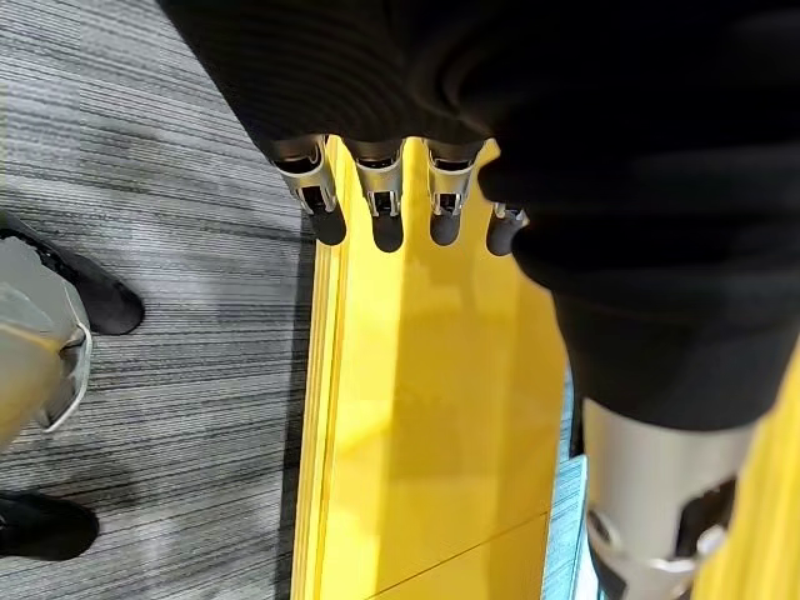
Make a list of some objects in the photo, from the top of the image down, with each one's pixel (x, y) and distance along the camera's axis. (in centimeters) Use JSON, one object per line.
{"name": "black shoe", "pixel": [111, 308], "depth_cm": 43.1}
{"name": "black shoe", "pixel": [33, 525], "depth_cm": 41.4}

